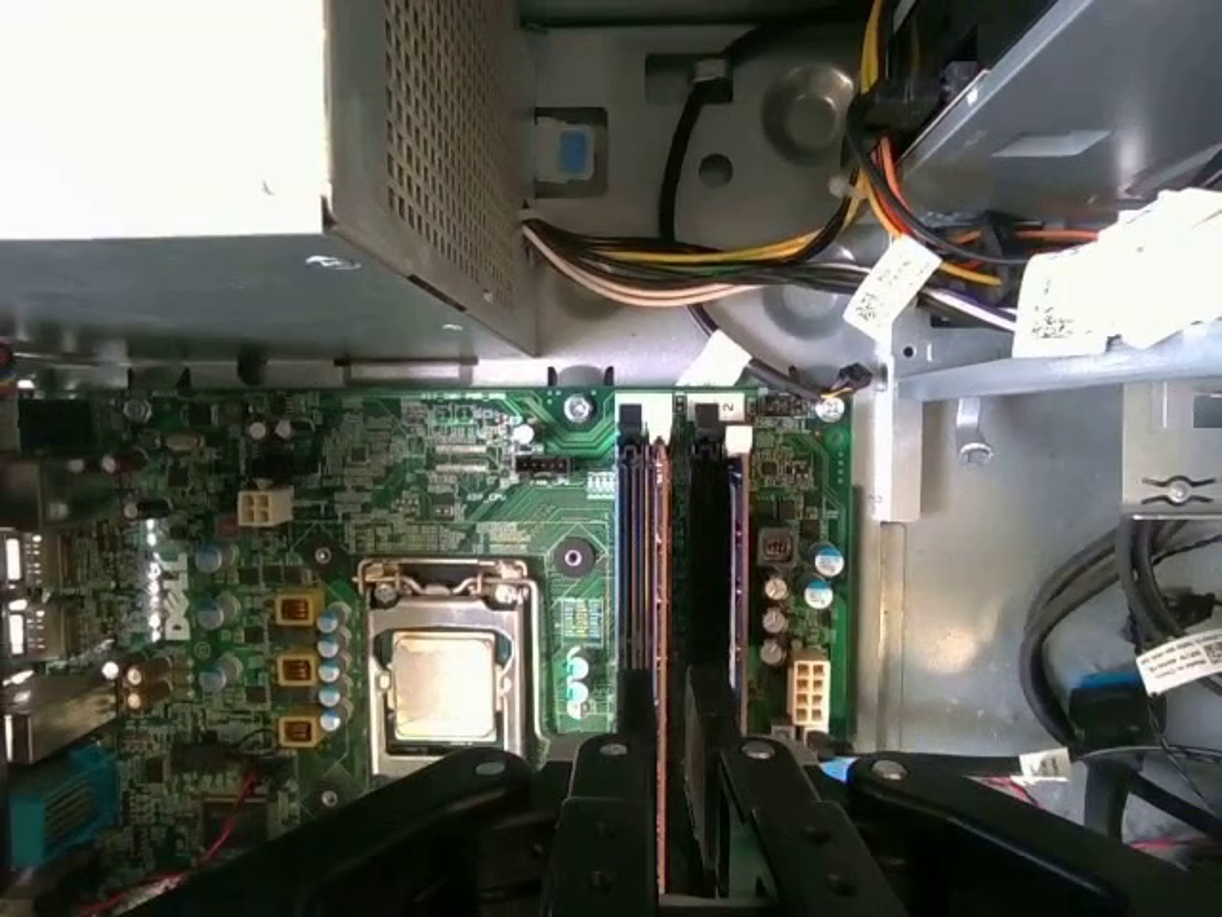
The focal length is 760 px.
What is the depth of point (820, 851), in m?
0.082
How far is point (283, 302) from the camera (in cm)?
12.1
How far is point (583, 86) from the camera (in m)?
0.223
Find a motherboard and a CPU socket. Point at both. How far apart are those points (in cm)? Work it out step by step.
Motherboard: pixel (319, 591), depth ≈ 22.3 cm
CPU socket: pixel (447, 619), depth ≈ 21.9 cm
Offset across the image ≈ 4.0 cm
Depth offset = 22.3 - 21.9 = 0.4 cm
Straight-line distance = √(offset across the image² + depth offset²) = √(4.0² + 0.4²) = 4.0 cm
